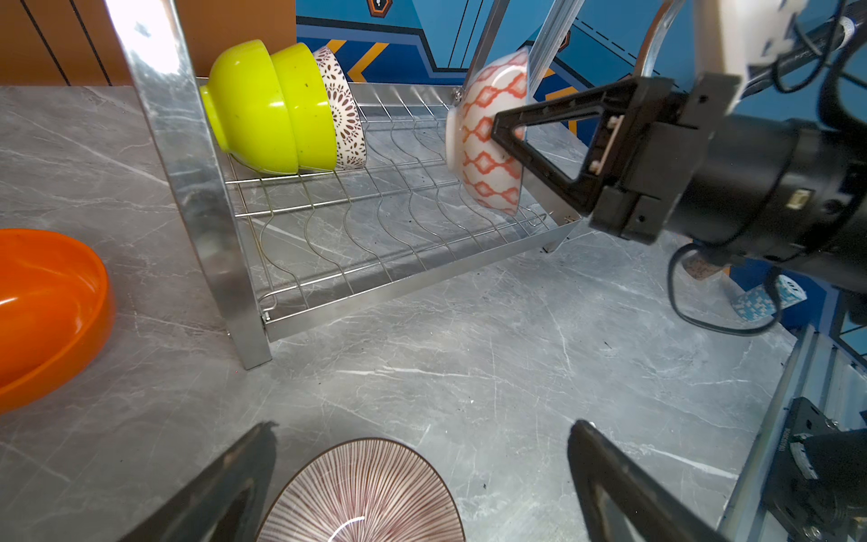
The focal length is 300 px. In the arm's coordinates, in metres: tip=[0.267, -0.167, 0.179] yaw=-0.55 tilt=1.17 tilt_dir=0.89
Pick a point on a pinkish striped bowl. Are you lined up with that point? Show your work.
Pinkish striped bowl: at (366, 492)
Spot straight below the gripper: (364, 483)
Gap right in the picture ≈ 0.003 m
Gap up in the picture ≈ -0.004 m
Picture right, in the arm's axes = (cos(yaw), sin(yaw)) = (cos(-0.55), sin(-0.55)) = (0.853, -0.523)
Picture up, in the arm's axes = (-sin(yaw), cos(yaw)) = (0.523, 0.853)
Move = gap right · picture right + gap up · picture up = 0.003 · (0.853, -0.523) + (-0.004) · (0.523, 0.853) = (0.000, -0.005) m
Target = tip + move = (0.267, -0.167) + (0.000, -0.005) = (0.267, -0.172) m
Length of the move = √(0.000² + (-0.005)²) = 0.005 m
Lined up (within 0.02 m)? 0.005 < 0.02, so yes
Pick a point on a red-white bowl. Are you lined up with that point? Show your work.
Red-white bowl: at (488, 136)
Spot straight below the gripper: (364, 483)
Gap right in the picture ≈ 0.045 m
Gap up in the picture ≈ 0.178 m
Picture right, in the arm's axes = (cos(yaw), sin(yaw)) = (cos(-0.55), sin(-0.55)) = (0.853, -0.523)
Picture up, in the arm's axes = (-sin(yaw), cos(yaw)) = (0.523, 0.853)
Move = gap right · picture right + gap up · picture up = 0.045 · (0.853, -0.523) + 0.178 · (0.523, 0.853) = (0.131, 0.128) m
Target = tip + move = (0.267, -0.167) + (0.131, 0.128) = (0.398, -0.039) m
Length of the move = √(0.131² + 0.128²) = 0.183 m
Lined up (within 0.02 m)? 0.183 ≥ 0.02, so no
